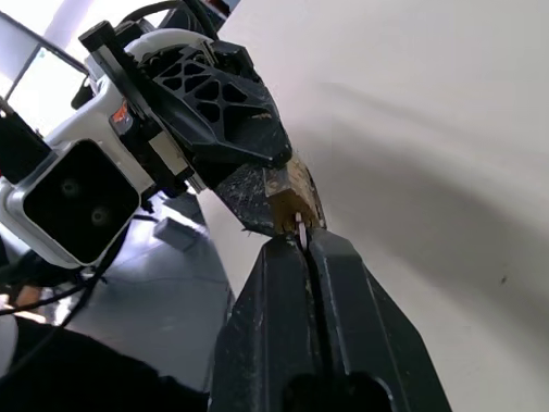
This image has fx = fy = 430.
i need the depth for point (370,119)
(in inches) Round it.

11in

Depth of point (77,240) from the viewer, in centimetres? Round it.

17cm

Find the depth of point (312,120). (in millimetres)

332mm

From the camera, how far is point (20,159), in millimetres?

158mm

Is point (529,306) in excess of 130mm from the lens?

yes

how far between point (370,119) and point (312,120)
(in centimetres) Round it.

6cm

